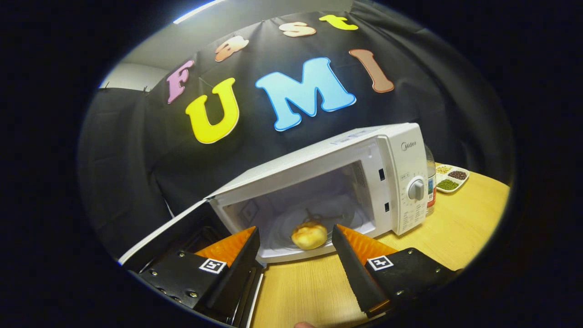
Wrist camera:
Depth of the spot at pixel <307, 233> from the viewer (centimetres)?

The spot at pixel <307, 233> sits 25.8 cm from the camera.

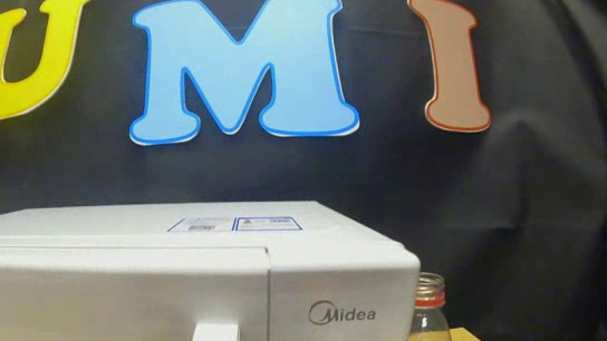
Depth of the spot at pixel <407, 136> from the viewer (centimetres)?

The spot at pixel <407, 136> sits 55.7 cm from the camera.

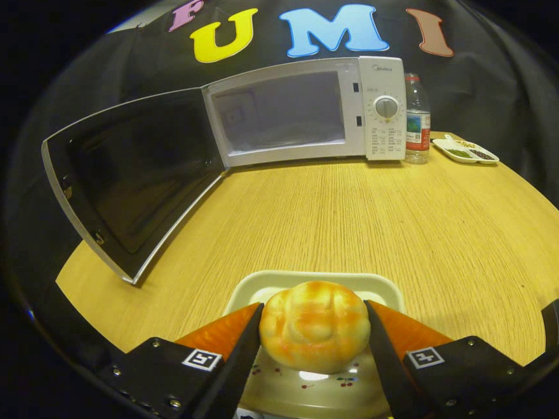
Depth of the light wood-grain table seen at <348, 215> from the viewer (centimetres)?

The light wood-grain table seen at <348, 215> sits 25.6 cm from the camera.

